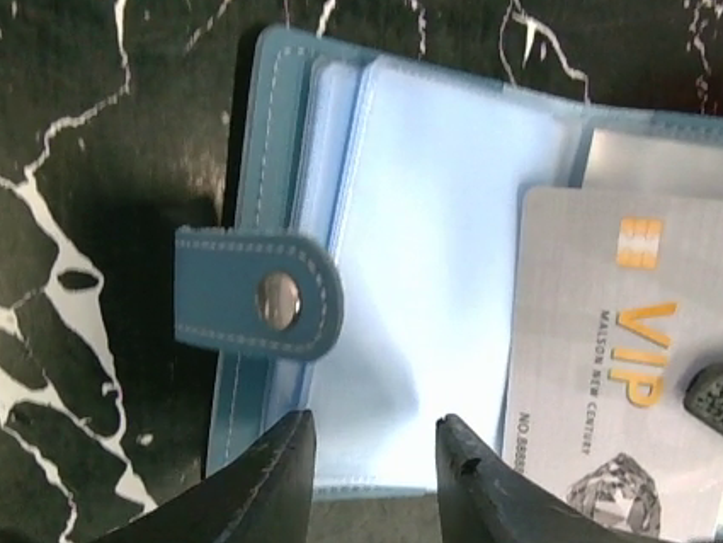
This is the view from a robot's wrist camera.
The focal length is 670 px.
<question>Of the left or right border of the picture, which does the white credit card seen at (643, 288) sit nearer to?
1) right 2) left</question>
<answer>1</answer>
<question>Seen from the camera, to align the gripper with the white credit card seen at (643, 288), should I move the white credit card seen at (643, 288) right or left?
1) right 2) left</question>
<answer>2</answer>
